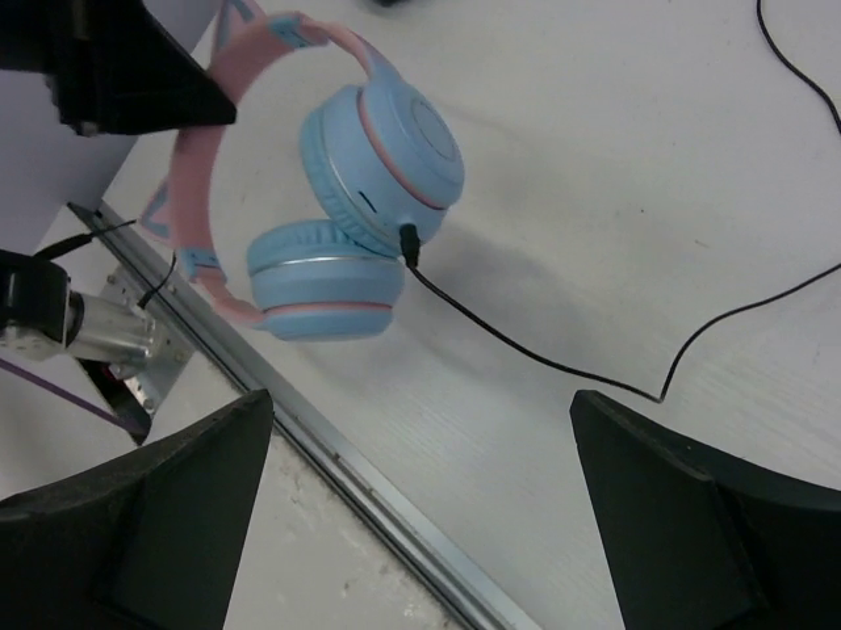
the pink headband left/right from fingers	8.6 cm to the left.
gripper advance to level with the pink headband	23.6 cm.
